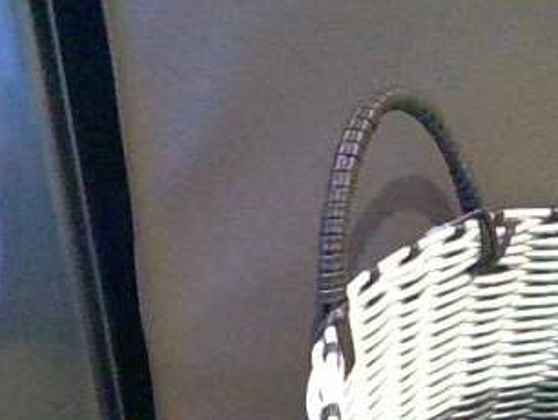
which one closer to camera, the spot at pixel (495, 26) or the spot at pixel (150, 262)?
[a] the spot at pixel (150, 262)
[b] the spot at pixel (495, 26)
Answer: [b]
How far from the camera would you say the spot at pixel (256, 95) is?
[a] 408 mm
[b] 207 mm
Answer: [a]
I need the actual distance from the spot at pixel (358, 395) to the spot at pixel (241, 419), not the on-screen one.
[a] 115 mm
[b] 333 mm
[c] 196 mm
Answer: [c]
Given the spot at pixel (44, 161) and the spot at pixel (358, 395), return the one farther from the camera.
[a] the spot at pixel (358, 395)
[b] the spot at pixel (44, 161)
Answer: [b]
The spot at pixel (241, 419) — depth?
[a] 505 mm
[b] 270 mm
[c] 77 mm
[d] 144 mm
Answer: [a]
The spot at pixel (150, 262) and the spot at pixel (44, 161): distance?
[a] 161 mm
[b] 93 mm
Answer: [b]
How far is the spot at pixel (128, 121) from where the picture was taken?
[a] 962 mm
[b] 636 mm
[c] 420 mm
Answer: [c]
